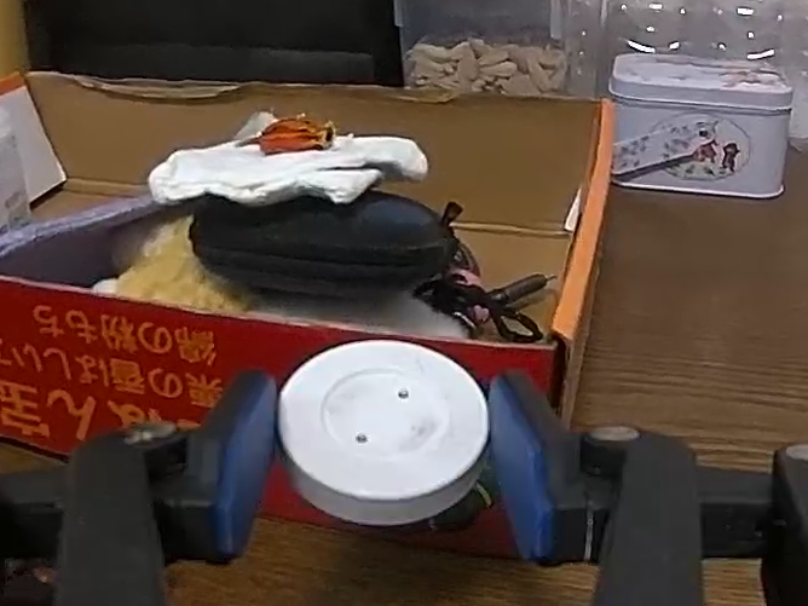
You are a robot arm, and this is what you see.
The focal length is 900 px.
Prompt: If a robot cleared objects in order of distance from the camera, farthest first, would the white round puck be cleared before the black pouch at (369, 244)?
(A) yes
(B) no
Response: B

Prompt: Sliding the camera sideways to get the box at (33, 364) out of the shot quickest, which way should it move, left or right?
(A) left
(B) right
Response: B

Prompt: Scanning this image left to right, as in English, would you reach the box at (33, 364) after or before the centre?
(A) after
(B) before
Response: B

Prompt: If the black pouch and the white round puck were lined up directly in front of the lens without changing how far each is from it, which would stay fully visible, the white round puck or the black pouch?
(A) the white round puck
(B) the black pouch
Response: A

